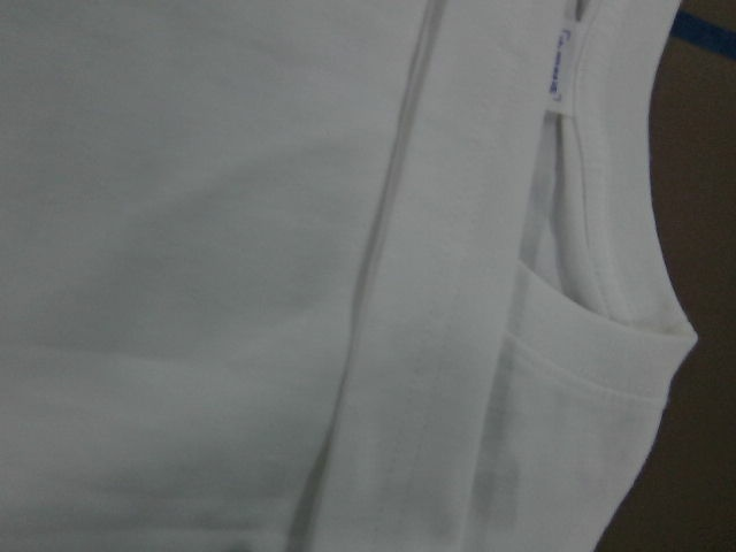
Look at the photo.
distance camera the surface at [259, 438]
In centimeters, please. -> Roughly 14.0 cm
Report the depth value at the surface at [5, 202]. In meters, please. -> Roughly 0.125 m
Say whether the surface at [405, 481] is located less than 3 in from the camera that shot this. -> No
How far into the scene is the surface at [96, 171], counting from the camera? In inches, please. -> Roughly 5.1 in
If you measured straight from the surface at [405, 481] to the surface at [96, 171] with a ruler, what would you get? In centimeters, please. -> Roughly 11.6 cm
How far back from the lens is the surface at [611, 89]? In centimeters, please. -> Roughly 17.0 cm
